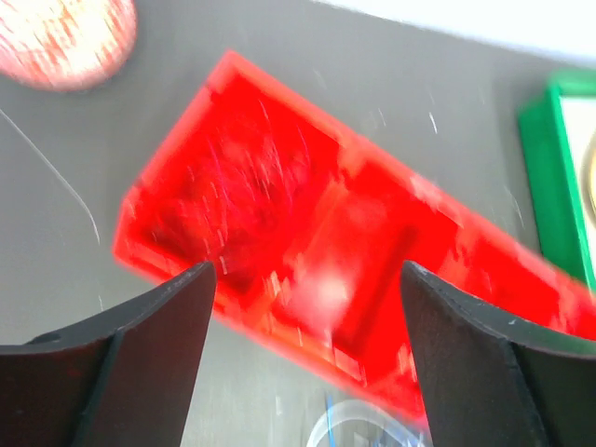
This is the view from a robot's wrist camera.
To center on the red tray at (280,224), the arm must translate left.
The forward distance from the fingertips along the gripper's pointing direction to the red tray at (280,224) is 5in.
